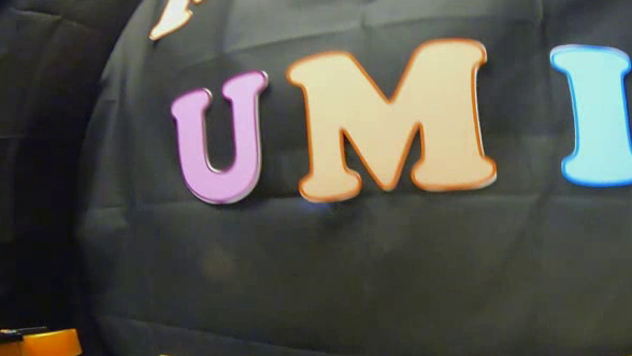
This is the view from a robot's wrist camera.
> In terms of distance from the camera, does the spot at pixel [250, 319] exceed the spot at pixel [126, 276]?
No.
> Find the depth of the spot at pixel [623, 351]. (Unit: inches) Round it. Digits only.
15
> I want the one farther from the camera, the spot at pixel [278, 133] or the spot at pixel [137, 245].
spot at pixel [137, 245]
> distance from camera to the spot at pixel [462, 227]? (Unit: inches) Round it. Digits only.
22
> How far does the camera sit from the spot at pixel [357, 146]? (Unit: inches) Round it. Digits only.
25
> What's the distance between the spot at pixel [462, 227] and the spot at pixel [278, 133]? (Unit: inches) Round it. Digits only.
16
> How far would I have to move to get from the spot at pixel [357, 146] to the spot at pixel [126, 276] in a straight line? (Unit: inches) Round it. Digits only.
30
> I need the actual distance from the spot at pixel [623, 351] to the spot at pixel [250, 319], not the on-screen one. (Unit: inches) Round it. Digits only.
30
